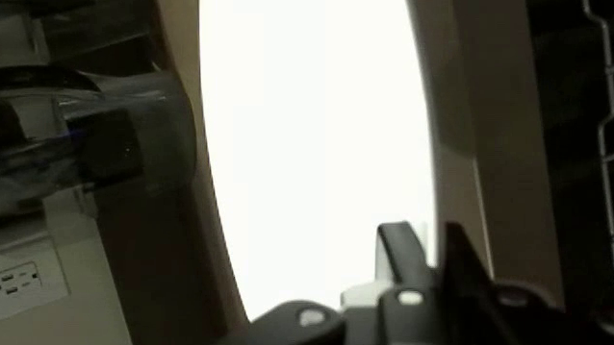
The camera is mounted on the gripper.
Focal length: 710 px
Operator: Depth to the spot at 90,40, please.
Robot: 75.7 cm
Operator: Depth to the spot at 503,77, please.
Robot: 31.6 cm
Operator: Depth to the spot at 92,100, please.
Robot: 69.3 cm
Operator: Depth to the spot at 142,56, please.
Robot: 79.0 cm
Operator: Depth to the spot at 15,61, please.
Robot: 72.4 cm
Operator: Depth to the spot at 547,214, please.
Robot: 33.6 cm
